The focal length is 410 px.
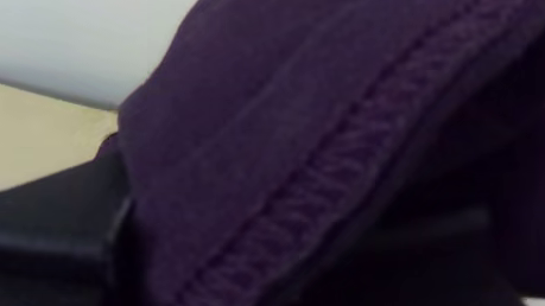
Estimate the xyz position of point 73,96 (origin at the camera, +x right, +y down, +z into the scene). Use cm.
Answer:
(-34.4, -8.8, 64.4)

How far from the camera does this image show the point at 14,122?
22.26 inches

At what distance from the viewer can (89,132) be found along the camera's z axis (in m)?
0.55

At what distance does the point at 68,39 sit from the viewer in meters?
0.50

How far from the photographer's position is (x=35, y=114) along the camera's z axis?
1.871 ft

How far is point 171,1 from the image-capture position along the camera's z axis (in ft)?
1.32

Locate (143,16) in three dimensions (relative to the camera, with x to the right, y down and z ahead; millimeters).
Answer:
(-147, -155, 430)

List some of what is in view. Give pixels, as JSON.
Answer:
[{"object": "cloth", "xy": [329, 89]}]

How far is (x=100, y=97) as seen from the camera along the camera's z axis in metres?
0.62

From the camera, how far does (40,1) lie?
1.448 feet

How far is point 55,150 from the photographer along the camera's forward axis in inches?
21.16
